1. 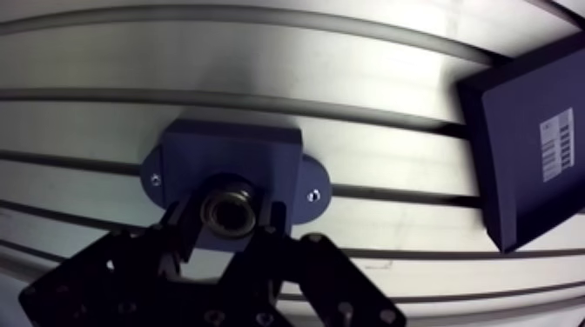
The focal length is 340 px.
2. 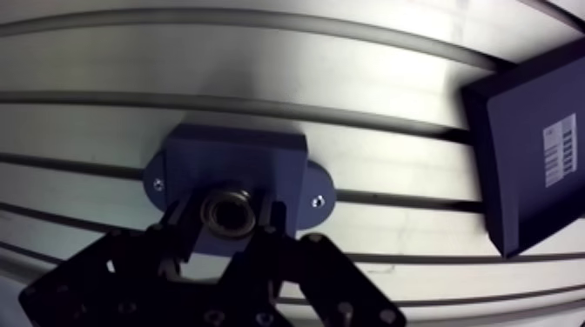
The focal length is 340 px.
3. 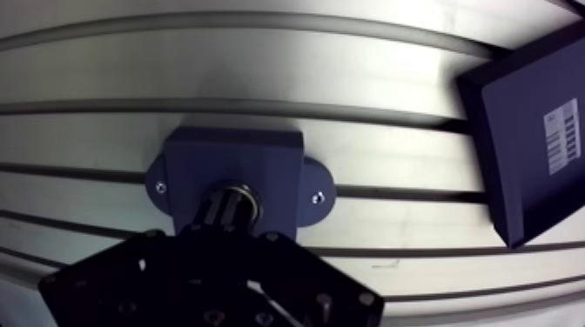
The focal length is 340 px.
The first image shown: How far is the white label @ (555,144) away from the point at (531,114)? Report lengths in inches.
roughly 1.5 inches
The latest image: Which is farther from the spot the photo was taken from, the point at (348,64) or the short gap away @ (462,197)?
the short gap away @ (462,197)
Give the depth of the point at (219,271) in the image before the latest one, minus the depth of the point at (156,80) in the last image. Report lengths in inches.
2.3 inches
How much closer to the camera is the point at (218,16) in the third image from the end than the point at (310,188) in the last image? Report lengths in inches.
1.1 inches
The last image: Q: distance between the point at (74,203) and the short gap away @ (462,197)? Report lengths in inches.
roughly 11.4 inches
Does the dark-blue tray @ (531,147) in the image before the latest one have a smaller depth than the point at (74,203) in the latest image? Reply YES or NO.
YES
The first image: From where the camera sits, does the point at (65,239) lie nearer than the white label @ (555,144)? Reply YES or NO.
NO
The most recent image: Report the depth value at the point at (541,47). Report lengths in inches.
roughly 5.8 inches
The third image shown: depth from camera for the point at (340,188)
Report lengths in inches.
roughly 8.5 inches
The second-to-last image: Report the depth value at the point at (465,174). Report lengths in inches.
roughly 8.0 inches
